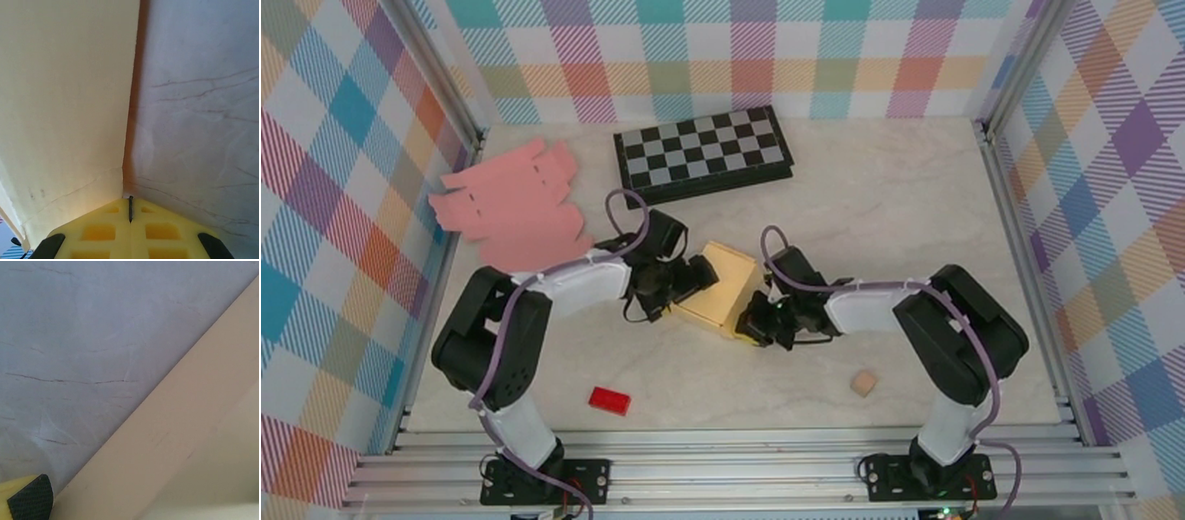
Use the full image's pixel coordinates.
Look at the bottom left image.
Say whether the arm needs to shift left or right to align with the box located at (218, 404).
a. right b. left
a. right
